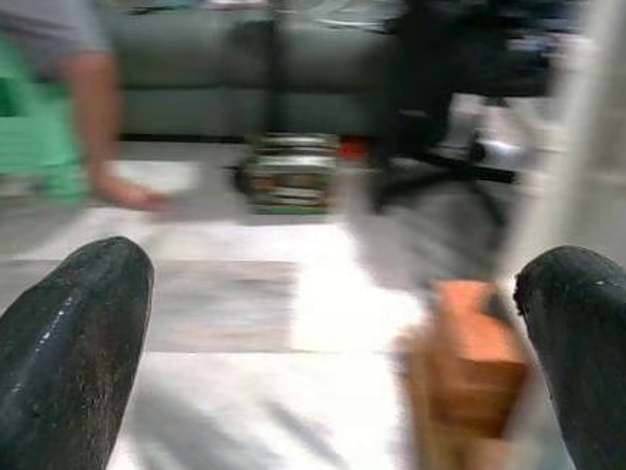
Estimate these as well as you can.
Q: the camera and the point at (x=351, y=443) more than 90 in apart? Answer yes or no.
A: no
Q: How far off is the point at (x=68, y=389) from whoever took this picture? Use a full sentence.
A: In camera coordinates, the point at (x=68, y=389) has a depth of 6.6 cm.
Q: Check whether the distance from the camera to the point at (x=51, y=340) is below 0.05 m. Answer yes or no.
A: no
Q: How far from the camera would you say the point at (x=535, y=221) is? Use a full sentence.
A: The point at (x=535, y=221) lies at roughly 90.1 cm from the camera.
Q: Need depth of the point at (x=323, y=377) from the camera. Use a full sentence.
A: The point at (x=323, y=377) appears at a camera distance of 107.8 cm.
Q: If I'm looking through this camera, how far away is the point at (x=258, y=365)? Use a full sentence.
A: The range from the camera to the point at (x=258, y=365) is 109.6 cm.
